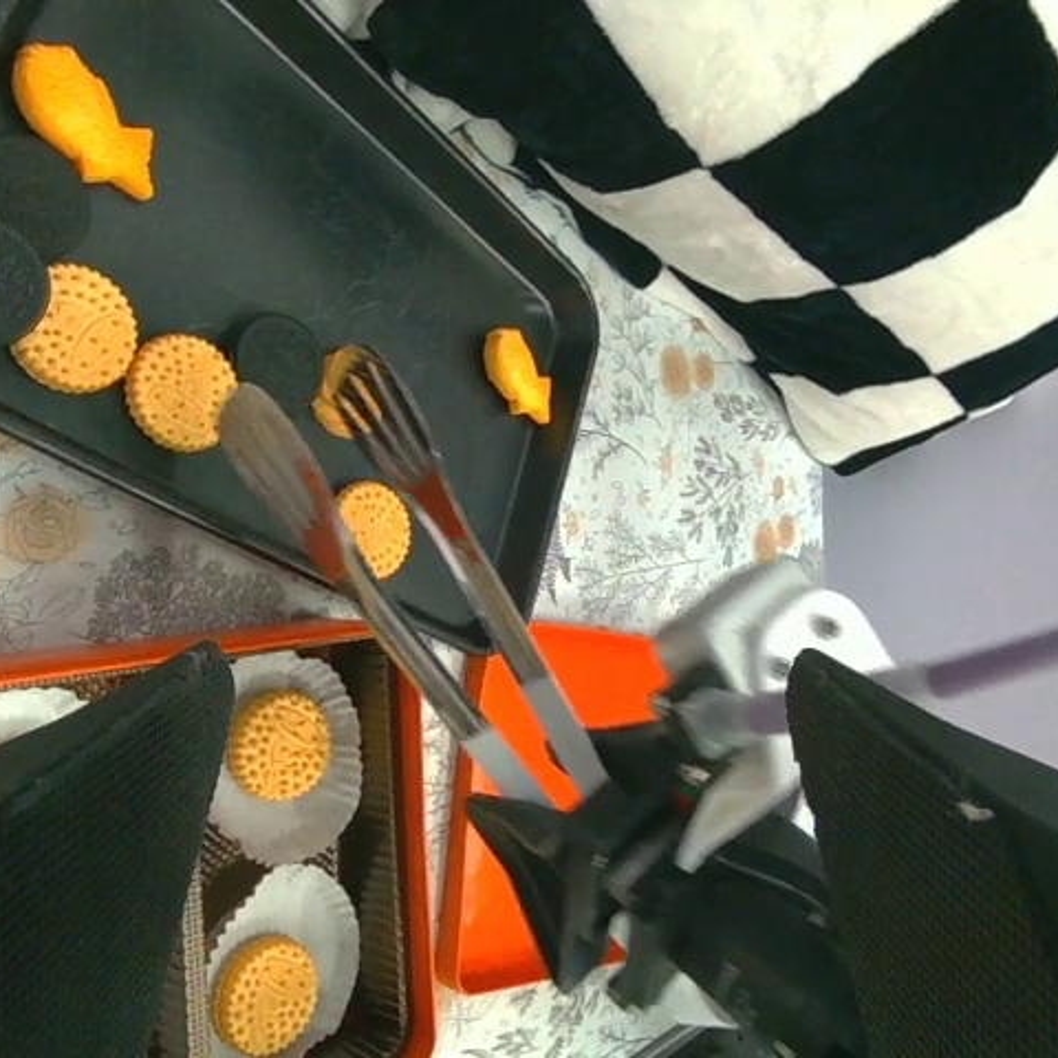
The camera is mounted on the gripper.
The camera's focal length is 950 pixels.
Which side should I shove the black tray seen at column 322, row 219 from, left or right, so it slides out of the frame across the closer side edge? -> right
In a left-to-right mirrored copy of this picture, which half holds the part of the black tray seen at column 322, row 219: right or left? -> right
